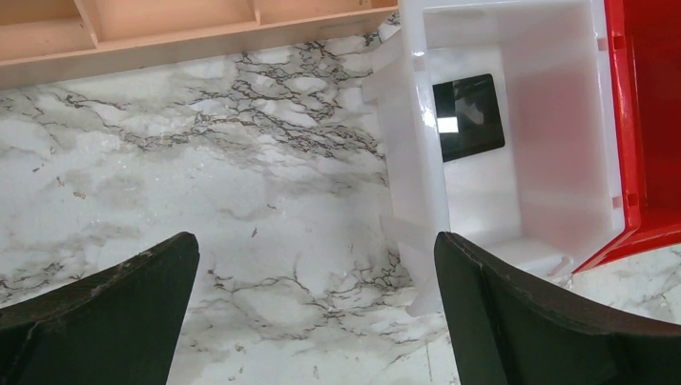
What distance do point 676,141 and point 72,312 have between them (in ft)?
1.262

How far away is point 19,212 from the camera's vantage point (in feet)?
0.749

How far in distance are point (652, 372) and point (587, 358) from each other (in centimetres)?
1.2

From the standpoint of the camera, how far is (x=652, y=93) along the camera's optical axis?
1.033ft

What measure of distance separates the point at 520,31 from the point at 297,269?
0.687 feet

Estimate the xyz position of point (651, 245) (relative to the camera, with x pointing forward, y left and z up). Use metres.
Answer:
(0.288, -0.218, -0.037)

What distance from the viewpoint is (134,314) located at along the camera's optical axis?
0.100 metres

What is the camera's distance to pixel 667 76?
0.303m

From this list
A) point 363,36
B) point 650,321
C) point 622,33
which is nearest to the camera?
point 650,321

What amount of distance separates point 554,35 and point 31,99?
30.3 centimetres

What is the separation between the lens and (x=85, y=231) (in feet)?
0.778

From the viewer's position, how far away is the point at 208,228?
0.254 meters

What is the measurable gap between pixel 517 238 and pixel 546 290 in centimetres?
22.7

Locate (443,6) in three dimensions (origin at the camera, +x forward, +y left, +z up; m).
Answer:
(0.199, -0.050, 0.091)

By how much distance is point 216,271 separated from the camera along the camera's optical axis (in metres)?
0.257

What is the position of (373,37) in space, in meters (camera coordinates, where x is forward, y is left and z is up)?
(0.273, -0.022, 0.103)

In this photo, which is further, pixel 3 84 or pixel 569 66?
pixel 569 66

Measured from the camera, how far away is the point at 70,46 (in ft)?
0.735

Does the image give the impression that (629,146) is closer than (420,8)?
No

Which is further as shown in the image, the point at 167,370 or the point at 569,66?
the point at 569,66

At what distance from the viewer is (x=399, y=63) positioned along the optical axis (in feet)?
0.697

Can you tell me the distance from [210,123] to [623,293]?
349mm

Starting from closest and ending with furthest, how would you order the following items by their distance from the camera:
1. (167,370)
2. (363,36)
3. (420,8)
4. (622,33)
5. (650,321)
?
(650,321) → (167,370) → (420,8) → (622,33) → (363,36)
